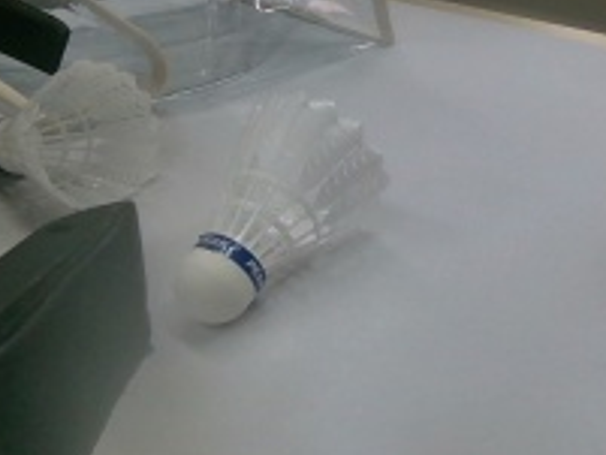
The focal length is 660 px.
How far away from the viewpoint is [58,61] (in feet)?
0.96

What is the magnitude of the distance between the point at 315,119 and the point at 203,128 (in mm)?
142

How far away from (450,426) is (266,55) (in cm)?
32.8

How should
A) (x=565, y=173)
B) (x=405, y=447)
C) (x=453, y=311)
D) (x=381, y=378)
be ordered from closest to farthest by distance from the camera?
1. (x=405, y=447)
2. (x=381, y=378)
3. (x=453, y=311)
4. (x=565, y=173)

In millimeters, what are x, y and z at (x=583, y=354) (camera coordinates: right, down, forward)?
(86, 39, 194)

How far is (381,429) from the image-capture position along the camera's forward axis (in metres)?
0.18

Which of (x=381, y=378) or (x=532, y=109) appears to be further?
(x=532, y=109)

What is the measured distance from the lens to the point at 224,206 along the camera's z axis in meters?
0.23

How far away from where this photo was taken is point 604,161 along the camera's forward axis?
11.70 inches

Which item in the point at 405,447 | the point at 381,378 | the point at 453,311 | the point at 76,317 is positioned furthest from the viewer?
the point at 453,311

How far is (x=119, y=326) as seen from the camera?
0.08 m

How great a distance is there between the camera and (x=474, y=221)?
0.860 ft

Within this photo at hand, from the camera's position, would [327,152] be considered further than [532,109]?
No

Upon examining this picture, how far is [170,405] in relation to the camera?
195mm

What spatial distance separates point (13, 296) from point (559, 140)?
0.30m

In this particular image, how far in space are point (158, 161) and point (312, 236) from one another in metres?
0.12

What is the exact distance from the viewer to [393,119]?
0.35m

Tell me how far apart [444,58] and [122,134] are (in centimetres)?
23.9

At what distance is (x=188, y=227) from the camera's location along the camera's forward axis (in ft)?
0.90

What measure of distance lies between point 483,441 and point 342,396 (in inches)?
1.64

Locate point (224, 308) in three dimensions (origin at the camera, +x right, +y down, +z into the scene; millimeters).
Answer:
(-23, 25, 212)

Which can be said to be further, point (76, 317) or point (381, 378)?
point (381, 378)

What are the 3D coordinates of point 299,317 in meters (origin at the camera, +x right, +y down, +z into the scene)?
(0.000, 0.030, 0.221)
